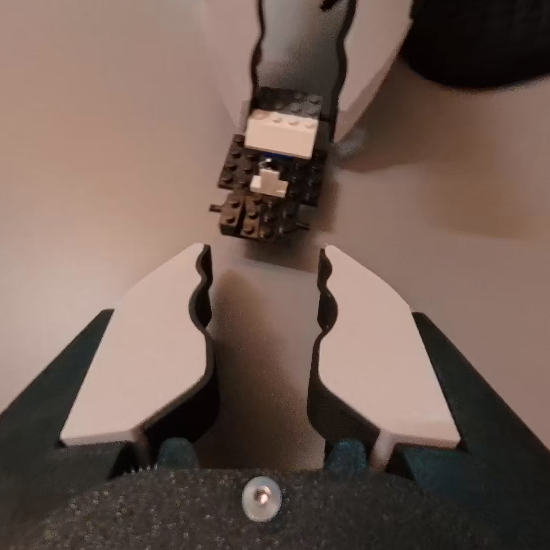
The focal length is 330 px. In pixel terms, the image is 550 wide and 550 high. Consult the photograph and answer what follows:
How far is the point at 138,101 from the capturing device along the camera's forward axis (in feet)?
0.629

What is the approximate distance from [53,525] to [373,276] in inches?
3.74

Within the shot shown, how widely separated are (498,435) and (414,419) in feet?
0.050

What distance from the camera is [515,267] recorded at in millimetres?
173

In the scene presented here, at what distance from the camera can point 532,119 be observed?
211mm

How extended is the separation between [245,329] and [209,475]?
0.099 meters

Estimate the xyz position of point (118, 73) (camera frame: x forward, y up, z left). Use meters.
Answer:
(0.198, 0.124, 0.096)

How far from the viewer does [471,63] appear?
20.3cm

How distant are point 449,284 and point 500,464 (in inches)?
4.78

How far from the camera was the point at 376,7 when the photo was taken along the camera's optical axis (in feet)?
0.420

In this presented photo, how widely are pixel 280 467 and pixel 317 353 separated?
0.260 feet

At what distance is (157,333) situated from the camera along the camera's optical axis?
0.271ft

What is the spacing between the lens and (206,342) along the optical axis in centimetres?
8.0

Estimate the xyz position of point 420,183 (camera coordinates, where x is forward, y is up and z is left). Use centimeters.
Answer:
(18.7, 5.2, -8.2)

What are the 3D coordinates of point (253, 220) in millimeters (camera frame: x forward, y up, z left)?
(147, 25, 10)

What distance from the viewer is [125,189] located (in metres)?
0.171

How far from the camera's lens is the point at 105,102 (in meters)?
0.190

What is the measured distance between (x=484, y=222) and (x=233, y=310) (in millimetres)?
143
